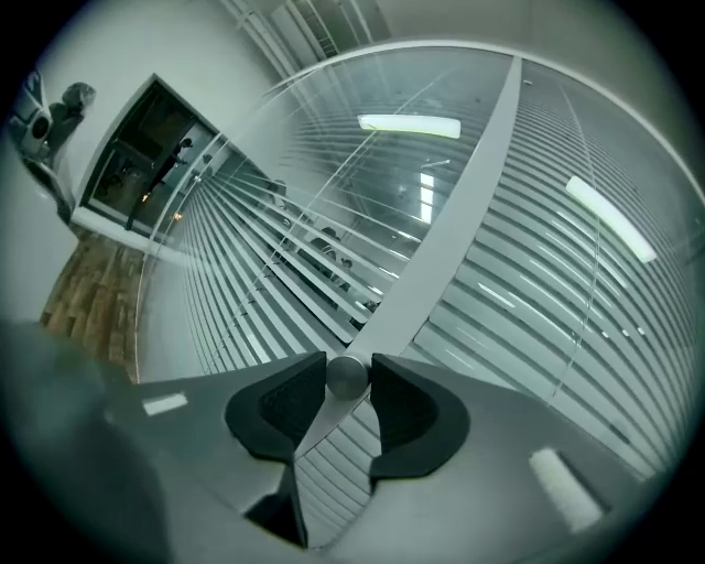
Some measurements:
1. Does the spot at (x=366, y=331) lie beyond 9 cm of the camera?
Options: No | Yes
Yes
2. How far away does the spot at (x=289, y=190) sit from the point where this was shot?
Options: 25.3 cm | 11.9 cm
25.3 cm
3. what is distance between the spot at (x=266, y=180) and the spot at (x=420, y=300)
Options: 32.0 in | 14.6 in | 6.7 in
14.6 in
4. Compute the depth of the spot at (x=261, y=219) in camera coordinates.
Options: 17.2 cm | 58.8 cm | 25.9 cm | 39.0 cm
25.9 cm
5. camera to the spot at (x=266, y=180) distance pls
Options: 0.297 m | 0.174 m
0.297 m
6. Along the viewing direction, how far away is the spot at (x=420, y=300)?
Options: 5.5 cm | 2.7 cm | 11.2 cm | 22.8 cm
11.2 cm
